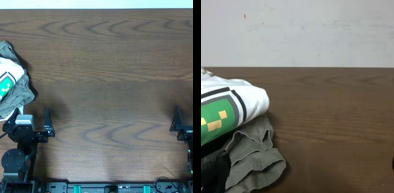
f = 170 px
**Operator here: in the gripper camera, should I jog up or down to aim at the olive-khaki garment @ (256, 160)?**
down

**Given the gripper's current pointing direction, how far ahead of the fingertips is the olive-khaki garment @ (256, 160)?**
9.3 centimetres

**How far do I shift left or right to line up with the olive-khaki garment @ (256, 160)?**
left by 7.2 centimetres

